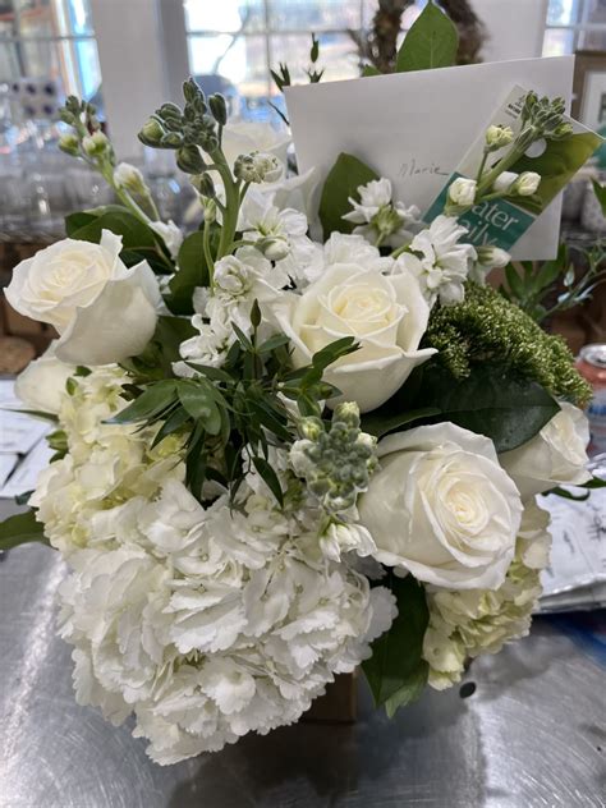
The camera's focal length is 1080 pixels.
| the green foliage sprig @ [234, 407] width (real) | 10.4 cm |
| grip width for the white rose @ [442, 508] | 7.5 cm |
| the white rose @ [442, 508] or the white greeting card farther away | The white greeting card |
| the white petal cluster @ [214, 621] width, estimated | 13.8 cm |
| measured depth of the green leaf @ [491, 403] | 48.7 cm |
